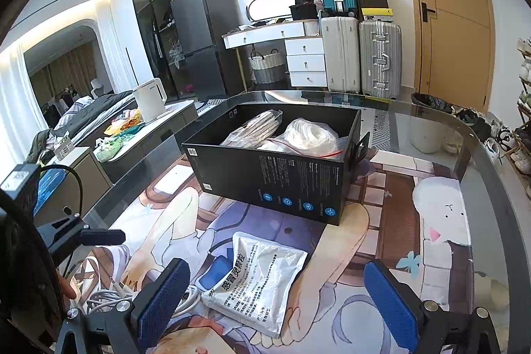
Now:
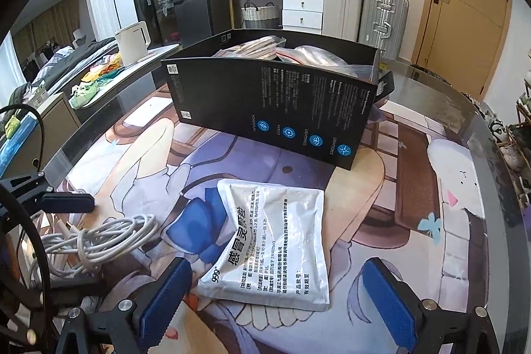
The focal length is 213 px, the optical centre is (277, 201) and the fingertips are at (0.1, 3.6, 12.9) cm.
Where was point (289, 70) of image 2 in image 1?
[278, 157]
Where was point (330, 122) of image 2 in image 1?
[315, 192]
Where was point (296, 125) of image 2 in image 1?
[292, 196]
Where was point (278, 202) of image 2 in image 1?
[269, 256]
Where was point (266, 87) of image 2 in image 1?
[265, 170]
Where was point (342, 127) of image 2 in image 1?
[324, 196]
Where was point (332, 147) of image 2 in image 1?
[321, 210]
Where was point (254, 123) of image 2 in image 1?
[261, 195]
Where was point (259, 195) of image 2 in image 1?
[257, 248]
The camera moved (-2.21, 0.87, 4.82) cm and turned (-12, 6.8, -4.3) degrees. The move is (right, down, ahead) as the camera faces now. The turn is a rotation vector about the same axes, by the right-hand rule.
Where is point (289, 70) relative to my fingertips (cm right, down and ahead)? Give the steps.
In image 1: (278, 157)
Lens distortion: too large to triangulate
Estimated depth ~ 11.3 cm
Right of the camera ~ 0.7 cm
Down from the camera ~ -8.1 cm
From the fingertips = (right, down, depth) - fingertips = (0.7, -8.1, 11.3) - (0.1, 3.6, 12.9) = (0.6, -11.7, -1.6) cm
Between the fingers? no
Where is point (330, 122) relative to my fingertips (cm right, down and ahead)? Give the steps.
In image 1: (315, 192)
Lens distortion: too large to triangulate
Estimated depth ~ 13.2 cm
Right of the camera ~ 3.5 cm
Down from the camera ~ -5.3 cm
From the fingertips = (right, down, depth) - fingertips = (3.5, -5.3, 13.2) - (0.1, 3.6, 12.9) = (3.4, -8.9, 0.3) cm
Between the fingers? no
